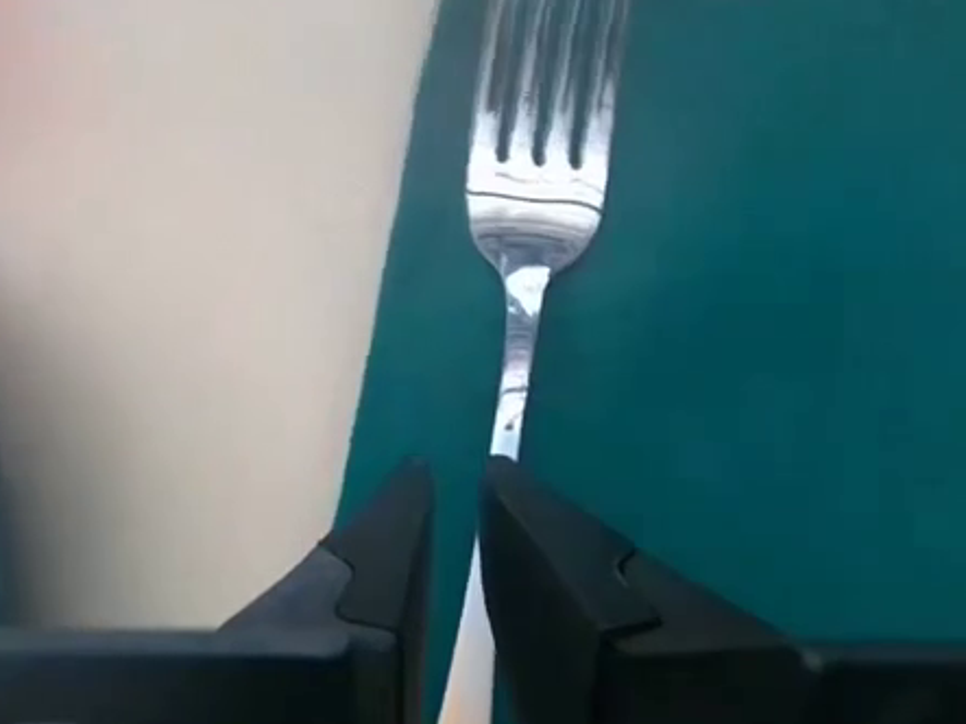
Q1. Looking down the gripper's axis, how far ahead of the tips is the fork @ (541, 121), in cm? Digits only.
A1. 4.8

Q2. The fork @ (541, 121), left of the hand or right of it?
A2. right

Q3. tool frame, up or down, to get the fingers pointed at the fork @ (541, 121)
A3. up

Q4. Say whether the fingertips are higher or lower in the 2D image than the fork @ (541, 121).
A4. lower

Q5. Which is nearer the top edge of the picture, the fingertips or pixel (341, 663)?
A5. the fingertips

